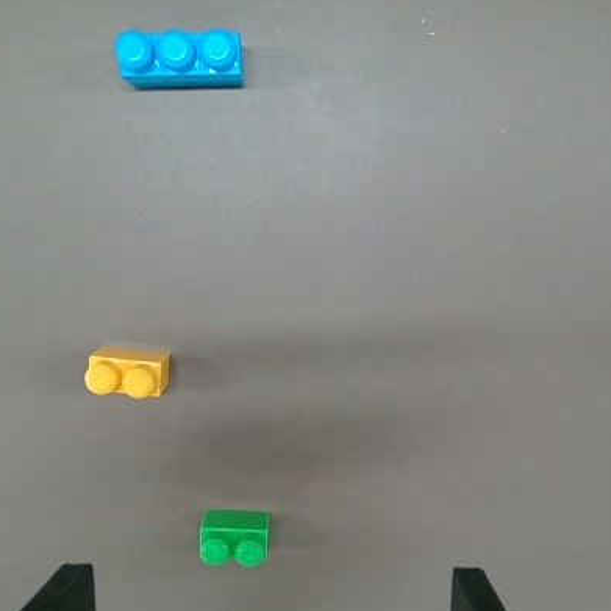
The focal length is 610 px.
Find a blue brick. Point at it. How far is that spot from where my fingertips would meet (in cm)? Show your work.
Where the fingertips would meet: pixel (276, 581), depth ≈ 16.4 cm
Blue brick: pixel (175, 57), depth ≈ 45.8 cm
Ahead = object depth - fingertip depth = 45.8 - 16.4 = 29.4 cm
Right of the fingertips ≈ -9.5 cm
Down from the fingertips ≈ -28.7 cm
Distance = √(ahead² + right² + down²) = √(29.4² + (-9.5)² + (-28.7)²) = 42.2 cm
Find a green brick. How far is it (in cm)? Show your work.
Pixel: (232, 533)
Opposite edges: (201, 536), (268, 539)
Size in the image = √((268 - 201)² + (539 - 536)²) = 67 px
Real size ≈ 6.2 cm
Depth = focal length · real size / size in the image = 610 · 6.2 / 67 = 56.4 cm
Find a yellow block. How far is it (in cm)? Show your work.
Pixel: (116, 369)
Opposite edges: (88, 369), (168, 376)
Size in the image = √((168 - 88)² + (376 - 369)²) = 80 px
Real size ≈ 6.6 cm
Depth = focal length · real size / size in the image = 610 · 6.6 / 80 = 50.3 cm
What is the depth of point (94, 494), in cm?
58.7
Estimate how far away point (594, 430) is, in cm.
59.3
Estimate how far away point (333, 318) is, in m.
0.557
